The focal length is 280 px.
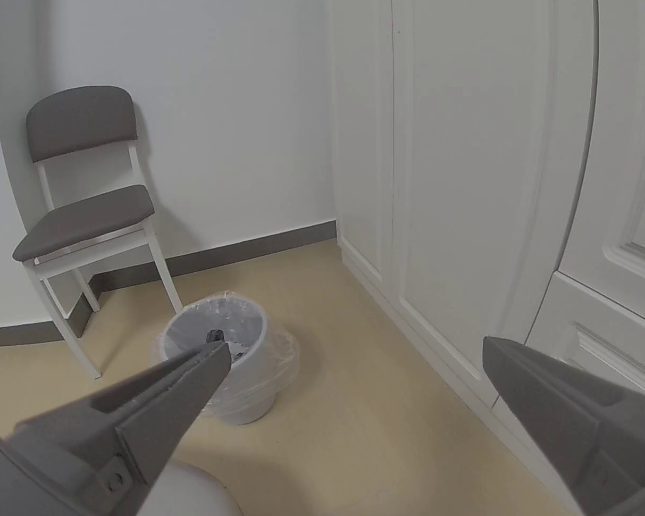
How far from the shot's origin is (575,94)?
0.188 m

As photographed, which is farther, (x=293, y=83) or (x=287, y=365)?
(x=293, y=83)

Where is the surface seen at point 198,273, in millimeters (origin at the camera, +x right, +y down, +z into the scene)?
(-548, 80, 1180)

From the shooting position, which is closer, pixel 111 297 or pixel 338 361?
pixel 338 361

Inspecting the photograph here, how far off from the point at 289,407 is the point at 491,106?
2.459 ft

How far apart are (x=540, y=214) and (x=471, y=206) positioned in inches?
5.01

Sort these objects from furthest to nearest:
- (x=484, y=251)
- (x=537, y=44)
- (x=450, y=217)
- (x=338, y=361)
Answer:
(x=338, y=361)
(x=450, y=217)
(x=484, y=251)
(x=537, y=44)

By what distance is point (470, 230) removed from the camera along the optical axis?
1.392 feet

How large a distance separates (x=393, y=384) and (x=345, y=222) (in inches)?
22.01

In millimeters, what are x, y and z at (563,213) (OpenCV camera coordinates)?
(291, -43, 255)

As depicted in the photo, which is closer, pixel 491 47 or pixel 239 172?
pixel 491 47

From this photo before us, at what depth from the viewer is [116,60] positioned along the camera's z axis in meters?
0.683

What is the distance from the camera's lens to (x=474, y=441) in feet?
1.673

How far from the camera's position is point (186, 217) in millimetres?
1068

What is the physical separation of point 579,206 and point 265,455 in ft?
2.365

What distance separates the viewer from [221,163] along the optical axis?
39.78 inches

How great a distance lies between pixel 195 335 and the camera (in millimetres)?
624

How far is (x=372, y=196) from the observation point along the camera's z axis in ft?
2.390

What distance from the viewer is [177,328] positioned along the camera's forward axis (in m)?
0.587

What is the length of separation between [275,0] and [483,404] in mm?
1409

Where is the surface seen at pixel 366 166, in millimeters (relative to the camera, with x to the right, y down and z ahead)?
(119, -247, 710)

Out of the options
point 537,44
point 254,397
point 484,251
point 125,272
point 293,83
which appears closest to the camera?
point 537,44

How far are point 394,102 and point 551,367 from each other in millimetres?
580
